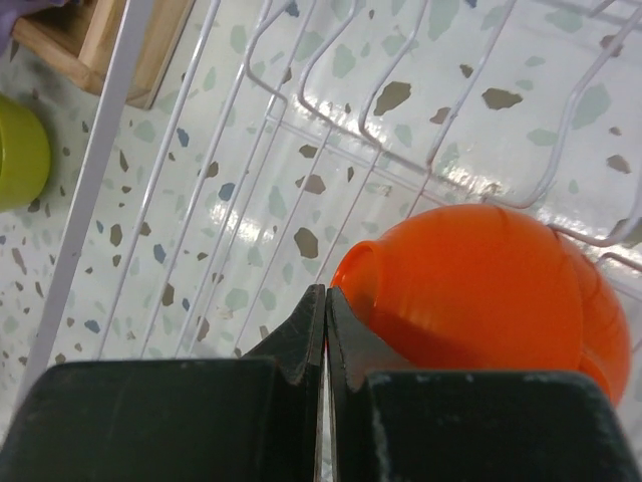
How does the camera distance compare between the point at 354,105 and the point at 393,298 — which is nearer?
the point at 393,298

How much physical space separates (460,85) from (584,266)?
117mm

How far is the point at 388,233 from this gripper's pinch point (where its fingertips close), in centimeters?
3.4

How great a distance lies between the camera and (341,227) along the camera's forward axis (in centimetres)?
24.7

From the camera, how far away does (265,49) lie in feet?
0.848

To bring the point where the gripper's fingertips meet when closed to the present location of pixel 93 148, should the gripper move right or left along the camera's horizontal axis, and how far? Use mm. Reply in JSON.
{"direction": "left", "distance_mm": 98}

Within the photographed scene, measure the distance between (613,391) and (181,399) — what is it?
0.160 m

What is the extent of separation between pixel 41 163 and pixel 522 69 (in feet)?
1.207

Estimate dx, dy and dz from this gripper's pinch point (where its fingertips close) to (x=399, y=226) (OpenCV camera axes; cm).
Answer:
(2.9, -2.6, 0.5)

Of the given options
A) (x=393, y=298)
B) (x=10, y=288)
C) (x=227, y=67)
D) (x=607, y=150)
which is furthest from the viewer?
(x=10, y=288)

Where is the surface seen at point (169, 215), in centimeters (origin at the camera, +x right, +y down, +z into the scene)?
(-12.3, -2.4, 30.3)

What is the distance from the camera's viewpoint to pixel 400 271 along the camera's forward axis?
129 mm

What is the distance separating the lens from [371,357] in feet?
0.266

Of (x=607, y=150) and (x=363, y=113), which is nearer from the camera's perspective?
(x=607, y=150)

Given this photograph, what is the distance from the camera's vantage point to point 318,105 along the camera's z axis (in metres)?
0.247

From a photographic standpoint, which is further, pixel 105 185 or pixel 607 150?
pixel 105 185

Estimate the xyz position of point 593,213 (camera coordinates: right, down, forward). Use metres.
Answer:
(0.131, -0.017, 0.193)

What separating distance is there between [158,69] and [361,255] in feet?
0.754

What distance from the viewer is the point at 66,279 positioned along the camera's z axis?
18.5cm

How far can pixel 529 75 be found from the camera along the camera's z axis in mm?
200

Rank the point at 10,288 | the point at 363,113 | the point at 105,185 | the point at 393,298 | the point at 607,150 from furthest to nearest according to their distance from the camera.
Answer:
the point at 10,288, the point at 105,185, the point at 363,113, the point at 607,150, the point at 393,298

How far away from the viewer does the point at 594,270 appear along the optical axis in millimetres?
155

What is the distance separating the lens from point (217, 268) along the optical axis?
11.35 inches

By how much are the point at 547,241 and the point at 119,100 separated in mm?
177

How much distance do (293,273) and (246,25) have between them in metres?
0.170

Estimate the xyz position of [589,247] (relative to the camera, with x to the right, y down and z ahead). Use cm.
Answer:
(13.0, 0.0, 19.5)

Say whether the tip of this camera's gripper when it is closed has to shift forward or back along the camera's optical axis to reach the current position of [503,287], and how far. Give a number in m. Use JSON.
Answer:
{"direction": "back", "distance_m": 0.026}
